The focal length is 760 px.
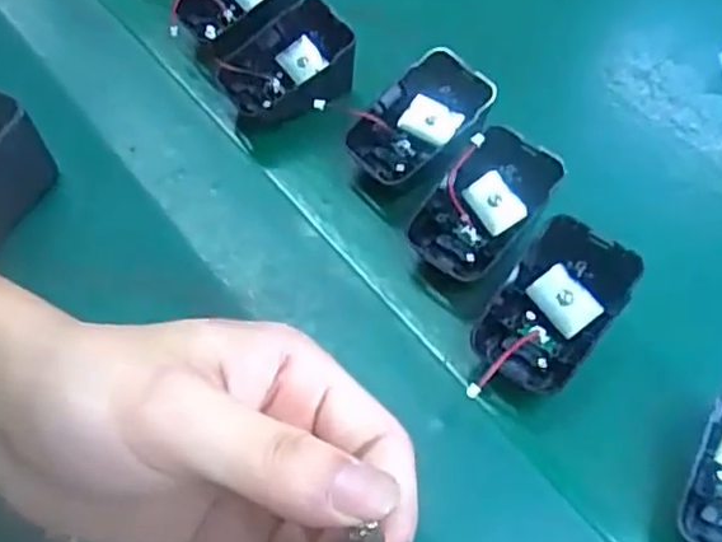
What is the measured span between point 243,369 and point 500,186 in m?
0.184

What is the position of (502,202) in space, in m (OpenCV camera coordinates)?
(0.064, -0.031, 0.346)

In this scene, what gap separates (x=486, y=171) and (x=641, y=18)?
44.3 centimetres

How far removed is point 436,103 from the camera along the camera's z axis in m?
0.371

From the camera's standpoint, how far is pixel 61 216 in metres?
0.392

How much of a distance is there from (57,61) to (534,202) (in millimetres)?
291

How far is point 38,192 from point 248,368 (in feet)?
0.761

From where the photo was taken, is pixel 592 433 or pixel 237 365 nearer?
pixel 237 365

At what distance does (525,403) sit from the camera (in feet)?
1.049

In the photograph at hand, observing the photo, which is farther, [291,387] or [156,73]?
[156,73]

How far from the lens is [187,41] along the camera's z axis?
425mm

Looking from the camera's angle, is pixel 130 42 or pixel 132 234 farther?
pixel 130 42

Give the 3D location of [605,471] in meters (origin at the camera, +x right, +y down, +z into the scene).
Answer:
(0.098, 0.080, 0.306)

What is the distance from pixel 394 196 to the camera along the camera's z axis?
0.364 meters

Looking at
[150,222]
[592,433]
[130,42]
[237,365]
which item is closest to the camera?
[237,365]

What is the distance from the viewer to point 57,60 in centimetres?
44.6

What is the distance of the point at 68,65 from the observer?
17.46 inches

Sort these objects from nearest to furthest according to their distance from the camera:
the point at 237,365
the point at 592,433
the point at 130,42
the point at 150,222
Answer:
1. the point at 237,365
2. the point at 592,433
3. the point at 150,222
4. the point at 130,42

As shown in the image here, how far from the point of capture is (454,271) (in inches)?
13.43

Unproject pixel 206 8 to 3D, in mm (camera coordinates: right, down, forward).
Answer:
(-83, -142, 412)

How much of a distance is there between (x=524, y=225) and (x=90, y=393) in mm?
206

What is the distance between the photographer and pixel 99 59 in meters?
0.443

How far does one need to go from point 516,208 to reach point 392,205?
59mm
